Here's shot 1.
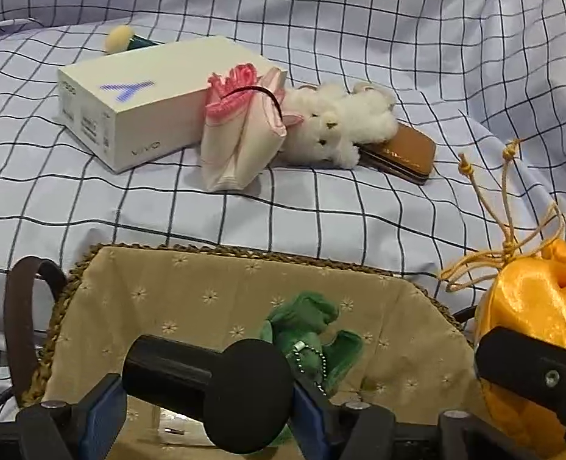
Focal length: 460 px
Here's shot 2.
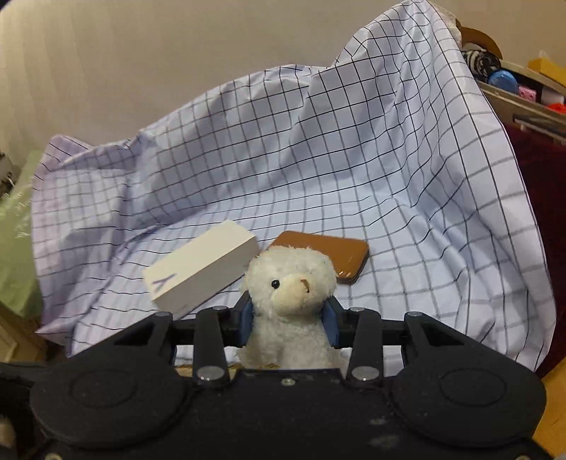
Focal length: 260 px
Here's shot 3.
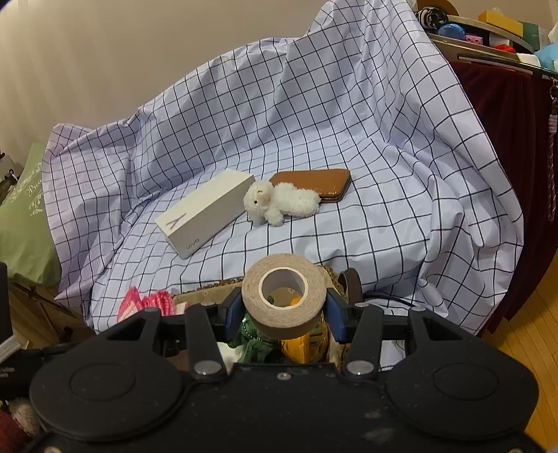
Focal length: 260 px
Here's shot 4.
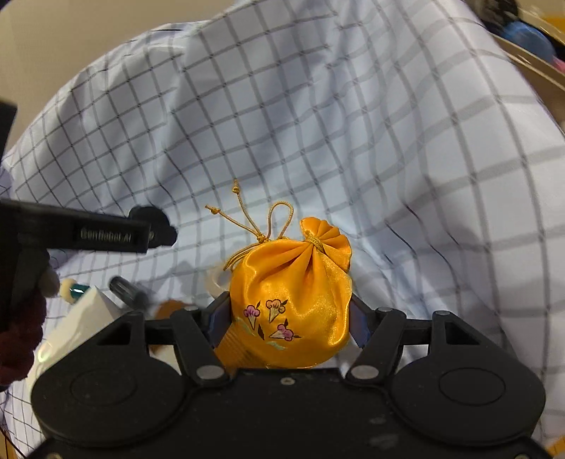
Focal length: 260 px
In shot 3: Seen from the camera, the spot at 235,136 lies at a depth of 24 inches.
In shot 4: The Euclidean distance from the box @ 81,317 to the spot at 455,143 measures 15 inches.
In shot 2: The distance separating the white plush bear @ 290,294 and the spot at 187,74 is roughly 23 inches.
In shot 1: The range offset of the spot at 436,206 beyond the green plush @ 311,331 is 4 inches.
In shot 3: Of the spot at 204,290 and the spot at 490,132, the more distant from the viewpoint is the spot at 204,290.
